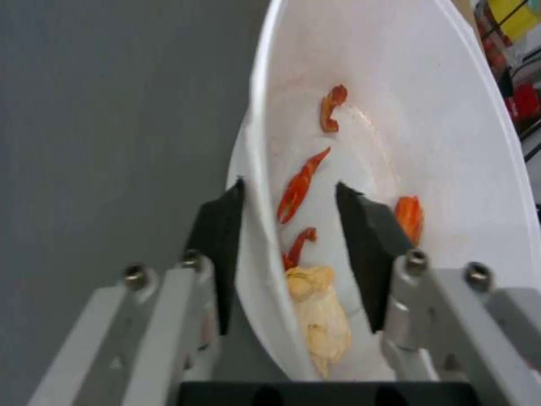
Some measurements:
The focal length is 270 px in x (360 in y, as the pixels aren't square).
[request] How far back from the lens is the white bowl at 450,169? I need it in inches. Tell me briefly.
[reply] Around 9.1 in.
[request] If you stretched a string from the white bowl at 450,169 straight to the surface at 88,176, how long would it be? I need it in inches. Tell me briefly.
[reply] Somewhere around 10.7 in.
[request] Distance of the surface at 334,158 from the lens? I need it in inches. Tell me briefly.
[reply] It's about 9.6 in away.
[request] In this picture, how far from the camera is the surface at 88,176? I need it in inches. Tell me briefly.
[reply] Roughly 6.5 in.
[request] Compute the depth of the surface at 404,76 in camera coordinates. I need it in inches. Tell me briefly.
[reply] Estimated at 9.0 in.
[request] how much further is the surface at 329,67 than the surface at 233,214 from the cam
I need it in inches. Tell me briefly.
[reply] Approximately 4.8 in.
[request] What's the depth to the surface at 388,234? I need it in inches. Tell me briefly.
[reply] Close to 3.8 in.
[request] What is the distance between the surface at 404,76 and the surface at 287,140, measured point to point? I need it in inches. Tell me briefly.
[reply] Somewhere around 4.2 in.
